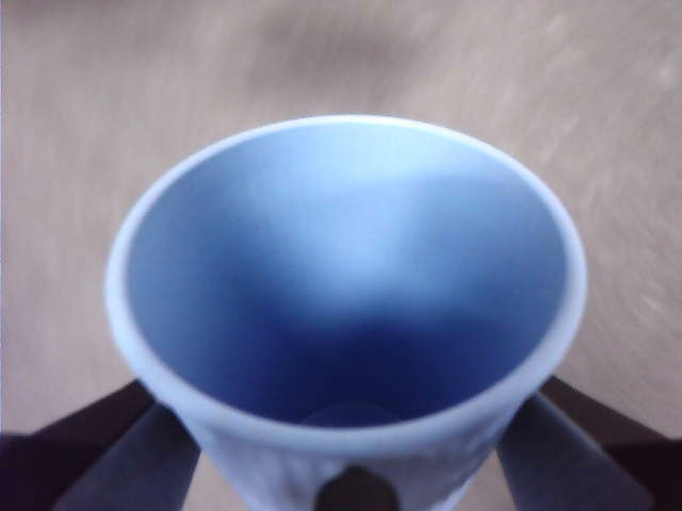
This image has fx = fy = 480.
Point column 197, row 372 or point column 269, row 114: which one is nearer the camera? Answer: point column 197, row 372
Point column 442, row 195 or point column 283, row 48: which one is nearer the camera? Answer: point column 442, row 195
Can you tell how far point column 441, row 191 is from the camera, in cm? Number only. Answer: 10.8
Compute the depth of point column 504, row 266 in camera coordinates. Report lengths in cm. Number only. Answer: 9.9
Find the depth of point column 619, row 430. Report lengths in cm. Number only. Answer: 9.0
